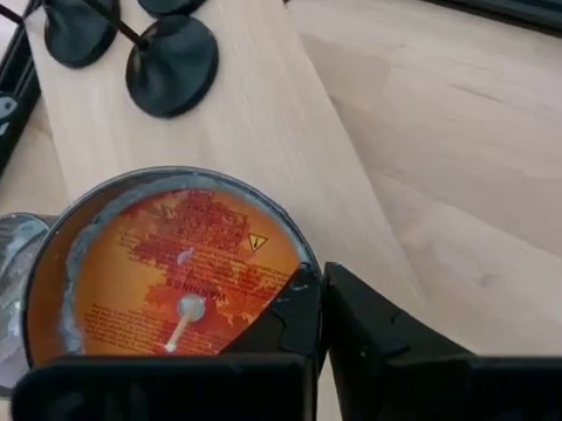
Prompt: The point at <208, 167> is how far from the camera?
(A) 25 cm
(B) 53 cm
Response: (A) 25 cm

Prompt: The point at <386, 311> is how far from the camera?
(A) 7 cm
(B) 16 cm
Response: (A) 7 cm

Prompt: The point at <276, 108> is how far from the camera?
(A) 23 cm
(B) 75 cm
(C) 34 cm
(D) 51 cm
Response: (A) 23 cm

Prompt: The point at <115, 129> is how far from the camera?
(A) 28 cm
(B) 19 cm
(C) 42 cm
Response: (A) 28 cm

